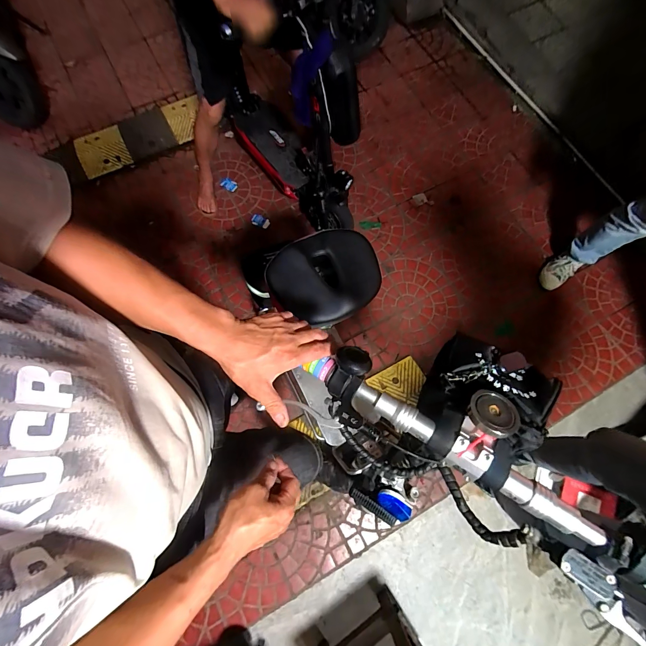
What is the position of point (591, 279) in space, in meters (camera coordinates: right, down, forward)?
(1.314, -0.213, 1.526)

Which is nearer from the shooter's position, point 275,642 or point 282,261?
point 282,261

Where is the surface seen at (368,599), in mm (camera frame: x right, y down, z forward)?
(169, 1017, 1147)

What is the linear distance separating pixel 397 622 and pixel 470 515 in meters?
0.931

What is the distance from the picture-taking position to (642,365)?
55.79 inches

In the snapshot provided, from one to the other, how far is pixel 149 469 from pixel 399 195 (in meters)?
1.701

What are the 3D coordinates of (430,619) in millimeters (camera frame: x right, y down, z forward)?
(397, 1093, 1149)

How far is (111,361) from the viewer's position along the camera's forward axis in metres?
0.300

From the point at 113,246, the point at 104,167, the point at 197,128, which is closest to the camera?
the point at 113,246

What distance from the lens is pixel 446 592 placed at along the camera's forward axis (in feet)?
3.837

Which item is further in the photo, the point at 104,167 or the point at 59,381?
the point at 104,167

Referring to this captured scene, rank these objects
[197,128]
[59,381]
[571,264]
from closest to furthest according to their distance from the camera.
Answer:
[59,381]
[197,128]
[571,264]

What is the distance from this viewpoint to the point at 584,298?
150.5 cm

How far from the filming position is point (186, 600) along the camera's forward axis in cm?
33.9

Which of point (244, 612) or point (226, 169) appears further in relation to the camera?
point (226, 169)

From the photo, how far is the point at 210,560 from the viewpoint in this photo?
1.189 ft

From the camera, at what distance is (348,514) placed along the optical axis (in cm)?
122.1

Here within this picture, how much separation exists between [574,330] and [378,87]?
172.7 centimetres

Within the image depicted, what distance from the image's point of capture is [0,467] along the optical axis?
18.9cm

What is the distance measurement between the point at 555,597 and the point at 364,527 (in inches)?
31.21

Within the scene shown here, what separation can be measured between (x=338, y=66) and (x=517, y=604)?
1.965 meters

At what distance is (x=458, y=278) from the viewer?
5.069 feet

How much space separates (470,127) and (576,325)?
1.226 metres
